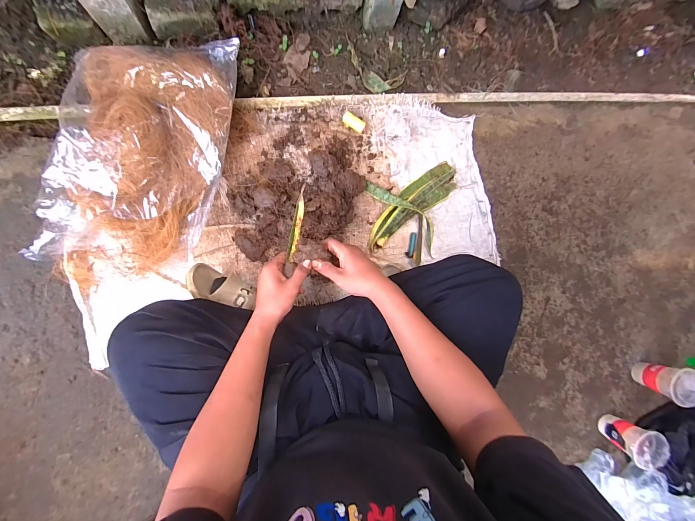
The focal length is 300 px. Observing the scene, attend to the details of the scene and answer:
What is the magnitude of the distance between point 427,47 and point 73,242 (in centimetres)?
86.8

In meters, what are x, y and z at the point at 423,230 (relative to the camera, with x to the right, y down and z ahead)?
(0.186, -0.073, 0.742)

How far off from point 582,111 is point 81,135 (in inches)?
44.90

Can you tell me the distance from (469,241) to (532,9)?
0.612 metres

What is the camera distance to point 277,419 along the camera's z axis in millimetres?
436

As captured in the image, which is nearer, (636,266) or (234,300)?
(234,300)

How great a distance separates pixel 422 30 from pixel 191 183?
660mm

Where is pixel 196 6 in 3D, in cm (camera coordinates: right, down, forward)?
(-30.3, -51.0, 61.2)

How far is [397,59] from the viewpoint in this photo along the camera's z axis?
74.5 cm

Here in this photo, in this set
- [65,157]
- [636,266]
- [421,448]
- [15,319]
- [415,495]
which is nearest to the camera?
[415,495]

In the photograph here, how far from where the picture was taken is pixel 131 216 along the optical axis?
0.567 metres

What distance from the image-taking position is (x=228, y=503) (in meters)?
0.353

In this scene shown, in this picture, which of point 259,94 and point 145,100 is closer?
point 145,100

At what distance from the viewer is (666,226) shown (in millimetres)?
858

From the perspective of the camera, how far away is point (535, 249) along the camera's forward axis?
31.55 inches

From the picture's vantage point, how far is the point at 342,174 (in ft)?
2.231

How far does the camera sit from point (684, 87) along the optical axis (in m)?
0.853

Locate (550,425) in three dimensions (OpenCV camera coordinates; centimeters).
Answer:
(53.7, 43.8, 80.8)

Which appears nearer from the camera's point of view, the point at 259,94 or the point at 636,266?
the point at 259,94

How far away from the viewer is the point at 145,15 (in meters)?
0.614

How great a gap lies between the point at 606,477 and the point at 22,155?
1.596 meters

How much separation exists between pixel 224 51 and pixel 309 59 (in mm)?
194

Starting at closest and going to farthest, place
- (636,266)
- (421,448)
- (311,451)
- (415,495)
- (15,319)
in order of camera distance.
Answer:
(415,495) → (421,448) → (311,451) → (15,319) → (636,266)
